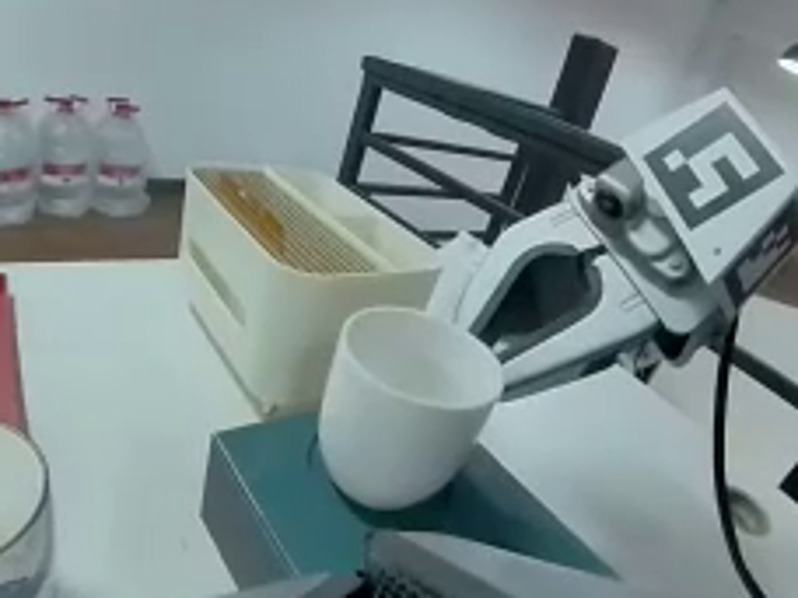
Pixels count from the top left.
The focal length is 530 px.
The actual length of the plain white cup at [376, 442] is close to 3.9 inches.
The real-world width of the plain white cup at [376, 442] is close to 2.7 inches.
